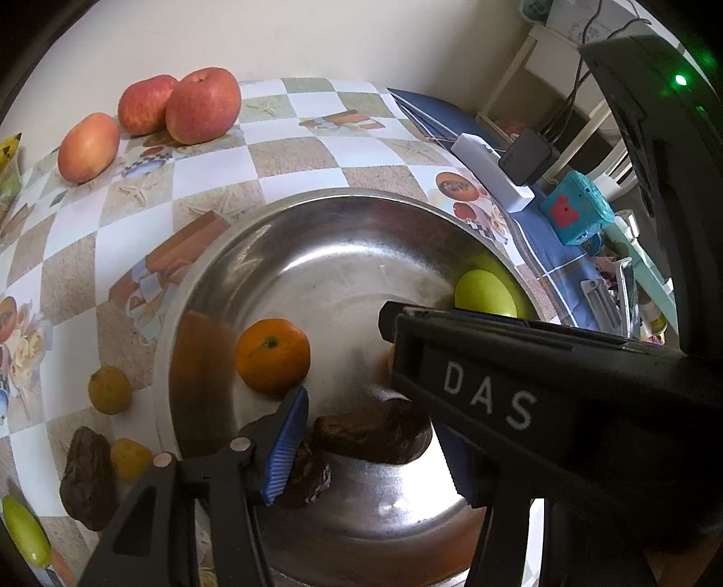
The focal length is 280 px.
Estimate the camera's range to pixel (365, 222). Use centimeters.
17.2 centimeters

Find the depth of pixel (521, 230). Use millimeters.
247 millimeters

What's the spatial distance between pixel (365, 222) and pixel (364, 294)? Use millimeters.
47 millimeters

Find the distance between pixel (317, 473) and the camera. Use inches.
4.0 inches

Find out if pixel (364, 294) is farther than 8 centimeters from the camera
Yes

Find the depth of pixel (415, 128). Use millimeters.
295 millimeters

